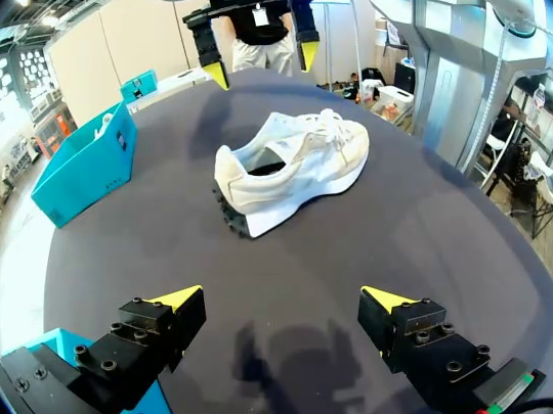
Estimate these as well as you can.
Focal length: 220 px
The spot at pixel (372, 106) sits 2162 mm from the camera.
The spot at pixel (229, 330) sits 220 mm from the camera.
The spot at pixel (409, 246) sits 259 mm from the camera.
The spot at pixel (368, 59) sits 2248 mm from the camera.
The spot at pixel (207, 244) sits 304 mm from the camera.
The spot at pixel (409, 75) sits 1772 mm from the camera.
